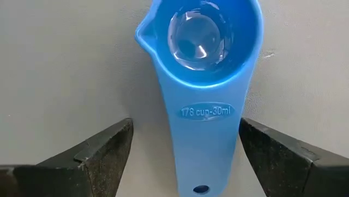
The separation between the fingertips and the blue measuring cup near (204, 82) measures 0.036 m.
